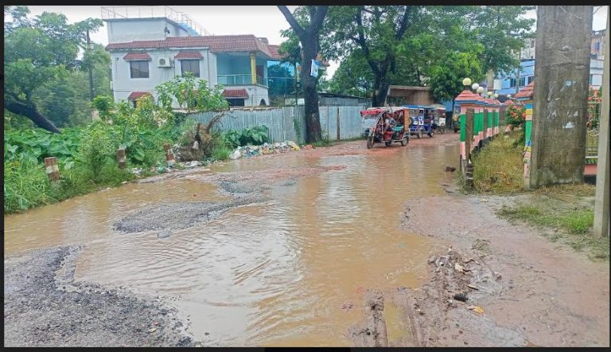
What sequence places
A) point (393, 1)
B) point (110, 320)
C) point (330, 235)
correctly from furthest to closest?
point (330, 235), point (110, 320), point (393, 1)

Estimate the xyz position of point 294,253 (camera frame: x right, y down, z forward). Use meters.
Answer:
(-0.13, 0.92, 5.35)

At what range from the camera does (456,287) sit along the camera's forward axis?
13.4 ft

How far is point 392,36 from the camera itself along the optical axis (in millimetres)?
24797

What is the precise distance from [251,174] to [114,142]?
3.86 meters

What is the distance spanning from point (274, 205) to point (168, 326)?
181 inches

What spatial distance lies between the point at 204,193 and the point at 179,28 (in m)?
29.1

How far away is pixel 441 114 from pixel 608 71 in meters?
27.9

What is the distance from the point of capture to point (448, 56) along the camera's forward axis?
92.9 feet

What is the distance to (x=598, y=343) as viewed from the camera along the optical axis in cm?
251

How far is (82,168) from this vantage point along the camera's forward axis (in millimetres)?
10609

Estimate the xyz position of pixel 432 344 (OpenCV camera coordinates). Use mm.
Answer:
(876, 1162, 3123)

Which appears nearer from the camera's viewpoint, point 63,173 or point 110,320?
point 110,320

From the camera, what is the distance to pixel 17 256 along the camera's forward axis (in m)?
5.60

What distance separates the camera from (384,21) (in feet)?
84.5

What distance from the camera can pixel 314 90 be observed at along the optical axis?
21.3 m

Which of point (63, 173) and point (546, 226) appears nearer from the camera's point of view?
point (546, 226)

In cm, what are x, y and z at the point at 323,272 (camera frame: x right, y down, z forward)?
(19, 100, 468)

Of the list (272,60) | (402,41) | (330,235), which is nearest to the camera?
(330,235)

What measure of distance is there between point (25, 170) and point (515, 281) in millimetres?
9532

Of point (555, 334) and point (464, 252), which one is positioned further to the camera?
point (464, 252)

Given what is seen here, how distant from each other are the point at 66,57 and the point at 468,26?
89.2 feet

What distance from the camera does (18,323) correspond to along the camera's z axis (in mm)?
3619
